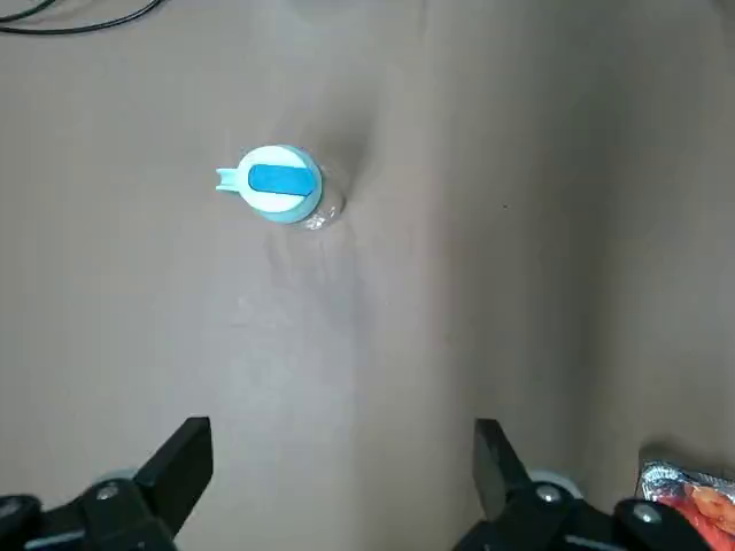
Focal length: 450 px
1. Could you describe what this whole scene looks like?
A clear container with a light blue and white flip-top lid stands on a plain greyish-beige surface, seen from above. Two black gripper fingers reach in from the bottom edge, with a shiny red and orange package partly visible at the lower right. A black cable curves across the top left corner.
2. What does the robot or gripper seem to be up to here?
It may be getting ready to pick up the container with the blue and white lid, though nothing is being grasped yet.
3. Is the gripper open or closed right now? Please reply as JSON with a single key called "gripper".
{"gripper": "open"}
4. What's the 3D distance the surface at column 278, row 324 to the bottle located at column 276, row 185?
Approx. 25.3 centimetres
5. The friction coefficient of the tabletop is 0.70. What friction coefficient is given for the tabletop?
It's 0.70.
